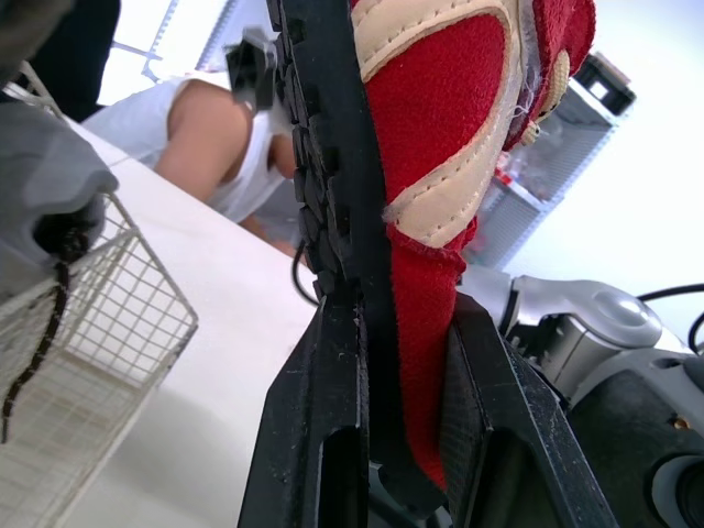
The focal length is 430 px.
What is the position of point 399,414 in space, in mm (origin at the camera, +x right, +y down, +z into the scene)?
(9, 28, 81)

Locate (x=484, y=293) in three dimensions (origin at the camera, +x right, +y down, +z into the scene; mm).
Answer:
(98, 22, 326)

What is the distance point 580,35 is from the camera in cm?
9.8

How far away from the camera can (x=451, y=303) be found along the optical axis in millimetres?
75

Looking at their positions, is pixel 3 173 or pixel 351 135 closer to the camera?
pixel 351 135

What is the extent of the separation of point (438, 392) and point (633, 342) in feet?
0.809

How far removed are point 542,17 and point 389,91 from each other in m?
0.033

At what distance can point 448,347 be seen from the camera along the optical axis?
2.95 inches

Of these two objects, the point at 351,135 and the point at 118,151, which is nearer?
the point at 351,135

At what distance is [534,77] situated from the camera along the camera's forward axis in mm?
86

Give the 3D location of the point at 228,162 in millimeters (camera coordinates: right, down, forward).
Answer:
(-248, -200, 845)

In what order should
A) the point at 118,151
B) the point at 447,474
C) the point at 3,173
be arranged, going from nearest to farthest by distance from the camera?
the point at 447,474, the point at 3,173, the point at 118,151

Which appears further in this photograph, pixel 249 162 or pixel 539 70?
pixel 249 162

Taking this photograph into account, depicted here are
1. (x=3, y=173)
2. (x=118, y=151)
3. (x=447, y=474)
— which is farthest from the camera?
(x=118, y=151)

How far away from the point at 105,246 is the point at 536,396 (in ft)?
0.770

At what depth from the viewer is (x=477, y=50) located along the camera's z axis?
2.87 inches

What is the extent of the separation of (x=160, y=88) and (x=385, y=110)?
932 millimetres

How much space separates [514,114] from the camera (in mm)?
85

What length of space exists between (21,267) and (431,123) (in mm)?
189

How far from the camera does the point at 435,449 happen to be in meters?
0.081

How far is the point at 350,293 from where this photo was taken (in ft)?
0.269

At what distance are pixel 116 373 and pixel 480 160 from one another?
364 millimetres

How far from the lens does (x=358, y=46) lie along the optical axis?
7.6 cm
